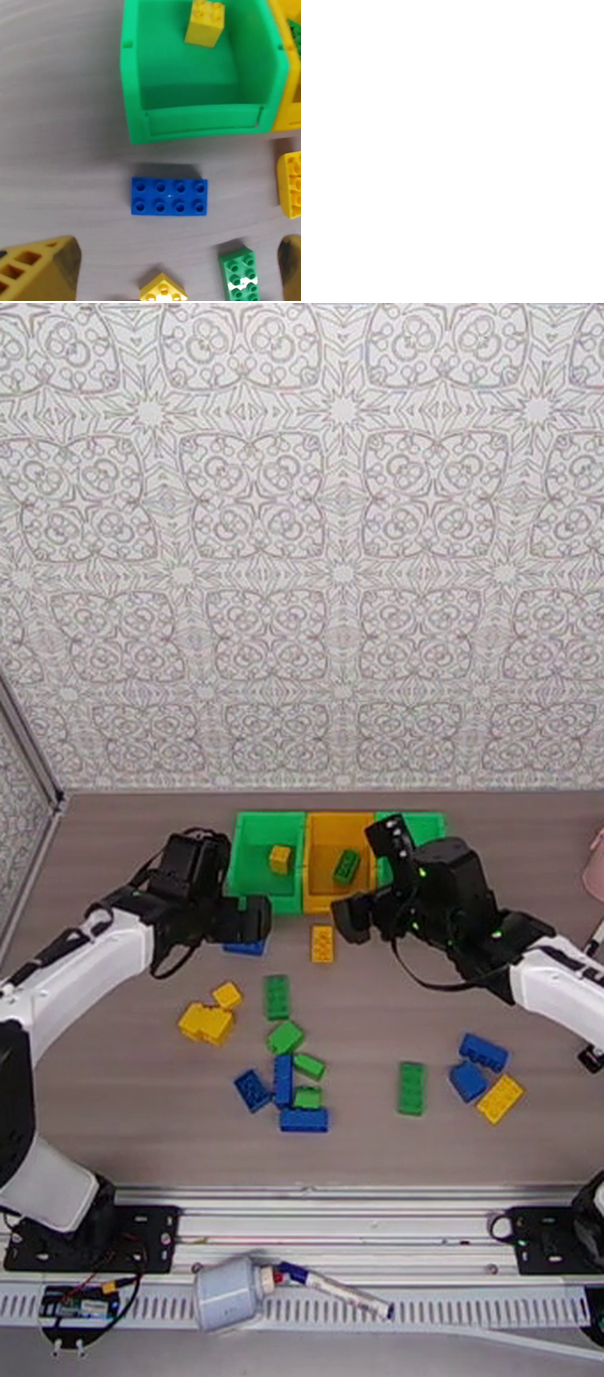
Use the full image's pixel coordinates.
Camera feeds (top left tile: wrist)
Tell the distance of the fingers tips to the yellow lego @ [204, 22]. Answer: roughly 18.8 cm
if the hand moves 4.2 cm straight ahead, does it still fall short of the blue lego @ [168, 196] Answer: Yes.
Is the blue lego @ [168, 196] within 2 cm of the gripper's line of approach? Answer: No.
